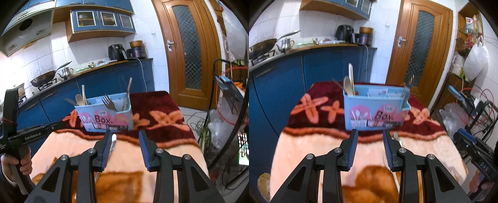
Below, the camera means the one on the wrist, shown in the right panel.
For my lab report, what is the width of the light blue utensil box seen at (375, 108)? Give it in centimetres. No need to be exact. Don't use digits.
Thirteen centimetres
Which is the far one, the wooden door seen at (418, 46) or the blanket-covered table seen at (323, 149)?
The wooden door
